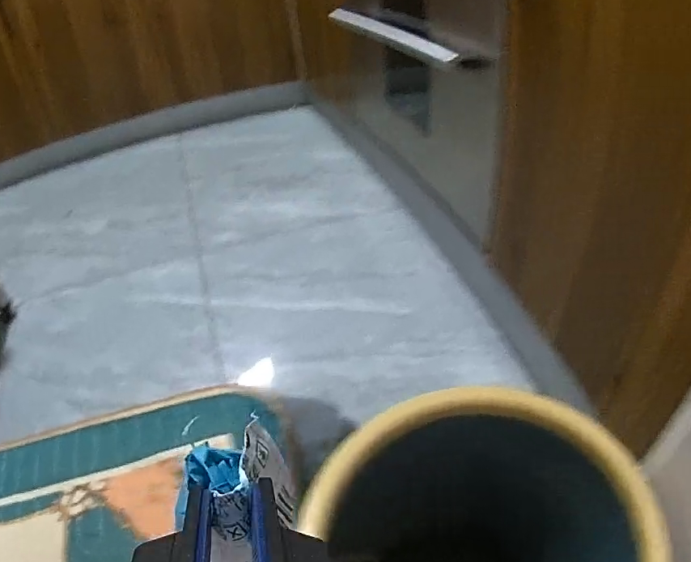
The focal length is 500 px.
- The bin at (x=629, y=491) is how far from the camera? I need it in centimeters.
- 29.6 cm
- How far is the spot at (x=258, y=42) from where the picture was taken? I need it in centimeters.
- 144.5 cm
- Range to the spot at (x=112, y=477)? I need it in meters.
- 0.334 m
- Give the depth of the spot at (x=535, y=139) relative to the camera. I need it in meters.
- 0.561 m
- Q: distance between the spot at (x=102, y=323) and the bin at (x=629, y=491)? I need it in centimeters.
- 84.2 cm
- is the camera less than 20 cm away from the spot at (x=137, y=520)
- No
